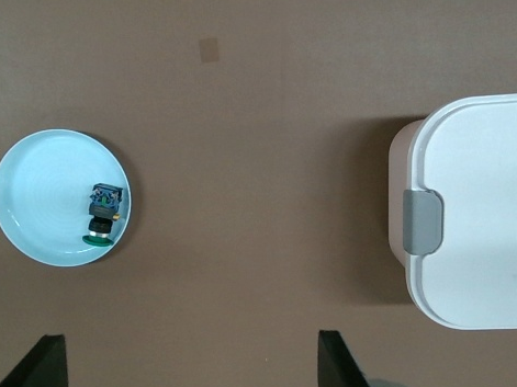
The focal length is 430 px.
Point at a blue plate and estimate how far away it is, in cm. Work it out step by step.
Pixel: (46, 177)
Edge pixels: (62, 129), (62, 265)
Size in pixels = 265 - 129 = 136 px
Actual size: about 18.3 cm
Distance = focal length * actual size / size in pixels = 430 * 18.3 / 136 = 57.9 cm
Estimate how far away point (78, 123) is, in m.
0.563
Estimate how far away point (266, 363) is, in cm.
60.3
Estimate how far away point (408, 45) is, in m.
0.539
